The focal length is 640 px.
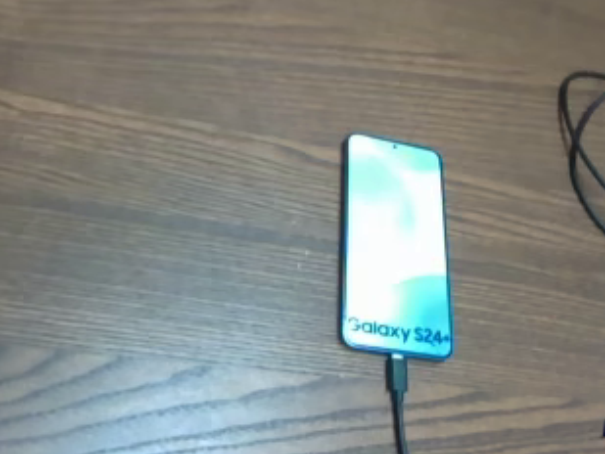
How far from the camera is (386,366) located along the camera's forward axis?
40.0cm

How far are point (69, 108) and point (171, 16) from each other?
0.112m

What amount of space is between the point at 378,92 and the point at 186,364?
0.848ft

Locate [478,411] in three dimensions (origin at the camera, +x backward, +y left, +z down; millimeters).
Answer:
(-408, -110, 115)

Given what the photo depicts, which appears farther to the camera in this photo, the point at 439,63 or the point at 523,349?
the point at 439,63

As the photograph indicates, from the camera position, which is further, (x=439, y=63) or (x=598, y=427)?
(x=439, y=63)

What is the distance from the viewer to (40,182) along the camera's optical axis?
1.231 feet

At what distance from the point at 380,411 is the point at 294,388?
0.055 m

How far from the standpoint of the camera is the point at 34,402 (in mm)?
327

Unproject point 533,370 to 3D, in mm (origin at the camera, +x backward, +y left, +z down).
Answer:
(-434, -153, 95)

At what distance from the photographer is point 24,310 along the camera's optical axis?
1.127ft

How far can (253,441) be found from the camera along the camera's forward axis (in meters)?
0.355

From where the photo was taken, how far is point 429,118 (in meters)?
0.500

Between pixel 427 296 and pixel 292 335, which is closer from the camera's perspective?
pixel 292 335

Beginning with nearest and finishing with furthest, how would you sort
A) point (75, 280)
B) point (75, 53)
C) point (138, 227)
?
point (75, 280)
point (138, 227)
point (75, 53)

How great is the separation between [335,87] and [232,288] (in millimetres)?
186

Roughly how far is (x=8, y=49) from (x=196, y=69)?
0.125 m

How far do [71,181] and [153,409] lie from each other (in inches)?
5.73

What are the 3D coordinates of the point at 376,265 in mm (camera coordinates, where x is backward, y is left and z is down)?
(-421, -48, 25)

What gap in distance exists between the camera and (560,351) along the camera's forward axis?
448 mm

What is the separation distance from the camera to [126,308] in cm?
36.2

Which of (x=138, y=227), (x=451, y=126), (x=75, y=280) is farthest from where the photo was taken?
(x=451, y=126)

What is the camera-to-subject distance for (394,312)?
410 mm
